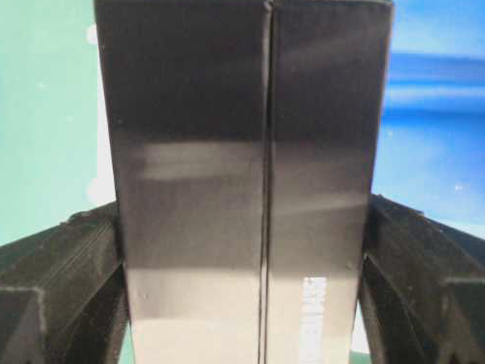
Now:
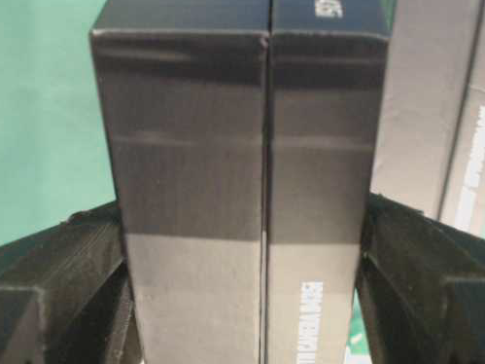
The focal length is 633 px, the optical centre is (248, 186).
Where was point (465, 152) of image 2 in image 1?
out of view
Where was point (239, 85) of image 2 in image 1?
moved
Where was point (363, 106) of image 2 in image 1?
moved
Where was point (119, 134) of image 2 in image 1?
moved
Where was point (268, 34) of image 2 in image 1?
moved
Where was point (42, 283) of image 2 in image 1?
on the gripper
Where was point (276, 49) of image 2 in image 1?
moved
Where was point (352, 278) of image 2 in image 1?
moved
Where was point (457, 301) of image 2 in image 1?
on the gripper
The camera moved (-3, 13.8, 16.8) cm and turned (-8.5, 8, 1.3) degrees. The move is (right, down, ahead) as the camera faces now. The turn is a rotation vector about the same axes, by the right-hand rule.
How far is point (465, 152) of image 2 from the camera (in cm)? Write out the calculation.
Same point in image 1: out of view, so can't triangulate
Depth by eye ≈ 26.9 cm
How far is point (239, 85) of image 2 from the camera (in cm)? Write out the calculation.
Same point in image 1: it moved, so can't triangulate
Depth by eye ≈ 10.5 cm
